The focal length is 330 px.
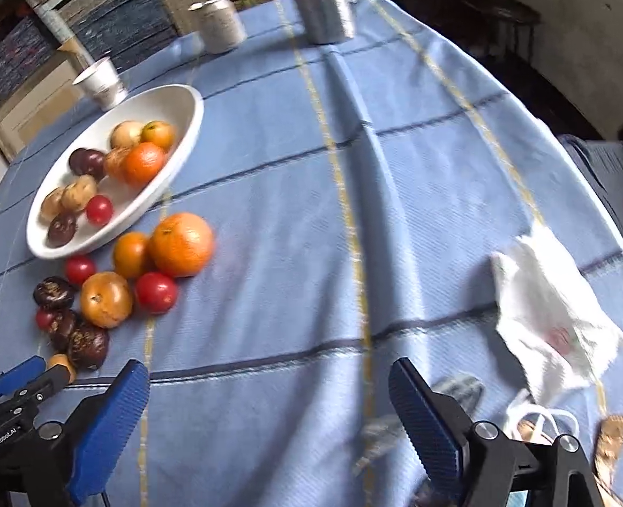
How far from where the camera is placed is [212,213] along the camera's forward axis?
26.2 centimetres

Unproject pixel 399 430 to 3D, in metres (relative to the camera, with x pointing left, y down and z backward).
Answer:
(-0.045, 0.085, -0.141)

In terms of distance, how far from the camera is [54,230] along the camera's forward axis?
271 mm

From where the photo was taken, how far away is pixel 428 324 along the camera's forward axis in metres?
0.181

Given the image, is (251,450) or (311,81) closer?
(251,450)

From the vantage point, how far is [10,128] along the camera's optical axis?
97.5 centimetres

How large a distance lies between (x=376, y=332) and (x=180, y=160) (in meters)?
0.217

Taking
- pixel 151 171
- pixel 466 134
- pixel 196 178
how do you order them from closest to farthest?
1. pixel 466 134
2. pixel 151 171
3. pixel 196 178

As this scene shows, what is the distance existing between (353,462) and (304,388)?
0.169 feet

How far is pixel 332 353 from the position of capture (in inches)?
7.21

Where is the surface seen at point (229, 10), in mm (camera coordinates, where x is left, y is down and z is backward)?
(107, -362, -382)

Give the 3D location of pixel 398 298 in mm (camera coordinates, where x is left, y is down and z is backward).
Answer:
(-50, 25, -182)

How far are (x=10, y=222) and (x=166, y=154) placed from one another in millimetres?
373

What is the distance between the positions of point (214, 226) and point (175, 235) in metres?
0.048

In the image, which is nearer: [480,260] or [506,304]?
[506,304]

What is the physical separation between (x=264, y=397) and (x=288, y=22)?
1.747ft

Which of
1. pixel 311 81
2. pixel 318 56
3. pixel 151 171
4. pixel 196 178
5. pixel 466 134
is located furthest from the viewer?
pixel 318 56

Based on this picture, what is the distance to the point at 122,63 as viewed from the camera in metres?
1.083

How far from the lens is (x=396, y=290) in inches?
7.26

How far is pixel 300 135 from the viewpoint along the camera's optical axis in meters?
0.285

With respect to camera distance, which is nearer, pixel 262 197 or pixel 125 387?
pixel 125 387

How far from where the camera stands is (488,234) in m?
0.198

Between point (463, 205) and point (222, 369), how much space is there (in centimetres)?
19.5
